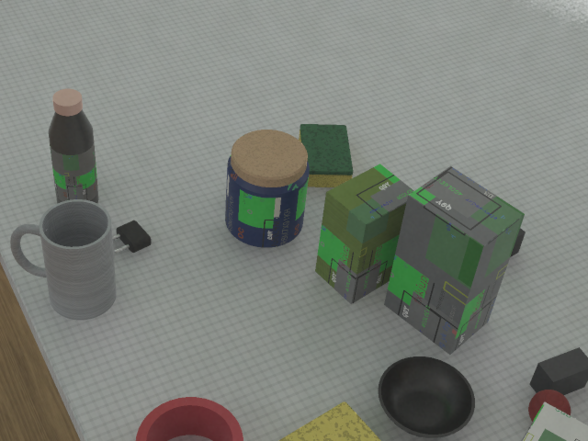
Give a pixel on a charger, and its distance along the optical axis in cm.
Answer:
[132,237], 107.4 cm

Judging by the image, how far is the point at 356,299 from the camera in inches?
41.27

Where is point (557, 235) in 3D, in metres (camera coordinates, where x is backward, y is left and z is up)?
(-1.151, -0.310, -0.018)

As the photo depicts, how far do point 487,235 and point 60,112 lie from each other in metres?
0.458

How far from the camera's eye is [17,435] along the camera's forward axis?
66.34 inches

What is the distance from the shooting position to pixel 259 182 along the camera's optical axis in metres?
1.029

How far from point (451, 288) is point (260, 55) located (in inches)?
21.28

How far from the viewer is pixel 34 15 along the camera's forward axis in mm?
1390

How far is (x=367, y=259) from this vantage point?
1010 mm

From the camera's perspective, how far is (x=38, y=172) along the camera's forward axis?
45.60 inches

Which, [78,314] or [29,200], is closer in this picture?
[78,314]

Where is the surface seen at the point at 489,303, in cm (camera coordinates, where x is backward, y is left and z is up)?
(-101.2, -20.2, -8.6)

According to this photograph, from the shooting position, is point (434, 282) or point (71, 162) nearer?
point (434, 282)

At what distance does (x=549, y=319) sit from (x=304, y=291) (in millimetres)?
267

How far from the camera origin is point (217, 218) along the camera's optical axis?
112.7cm

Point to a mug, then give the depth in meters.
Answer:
[73,268], 0.951 meters

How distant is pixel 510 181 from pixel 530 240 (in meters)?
0.102

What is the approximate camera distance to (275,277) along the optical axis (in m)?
1.069

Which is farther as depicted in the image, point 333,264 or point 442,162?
point 442,162
